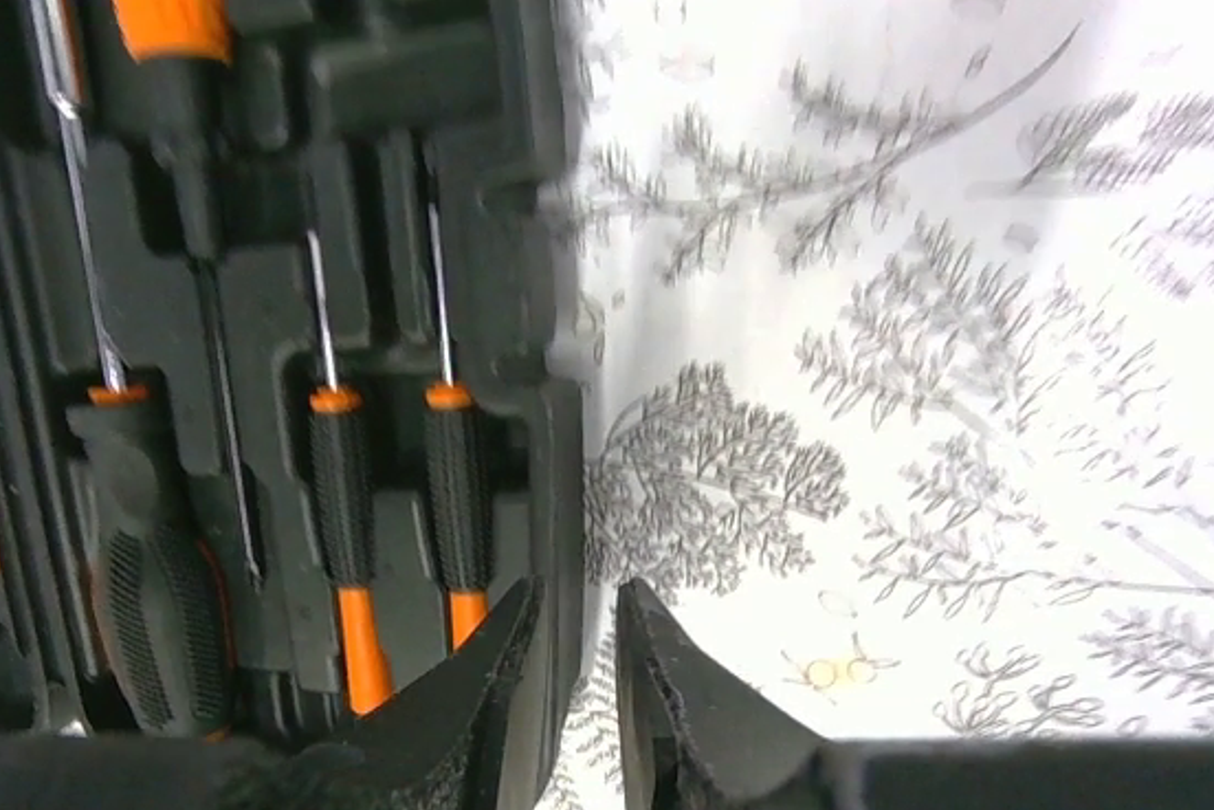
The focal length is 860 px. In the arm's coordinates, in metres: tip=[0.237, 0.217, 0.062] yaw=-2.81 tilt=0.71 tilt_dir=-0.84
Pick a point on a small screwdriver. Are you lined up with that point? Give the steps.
Small screwdriver: at (460, 513)
Where the gripper would land if lowered straight down: (662, 519)
Gap right in the picture ≈ -0.038 m
Gap up in the picture ≈ 0.004 m
Picture right, in the arm's axes = (cos(yaw), sin(yaw)) = (cos(-2.81), sin(-2.81)) = (-0.946, -0.326)
Picture up, in the arm's axes = (-sin(yaw), cos(yaw)) = (0.326, -0.946)
Move = gap right * picture right + gap up * picture up = -0.038 * (-0.946, -0.326) + 0.004 * (0.326, -0.946) = (0.037, 0.009) m
New position = tip + move = (0.237, 0.217) + (0.037, 0.009) = (0.274, 0.226) m
Length of the move = sqrt(0.037^2 + 0.009^2) = 0.038 m
Lined up (within 0.02 m)? 0.038 >= 0.02, so no
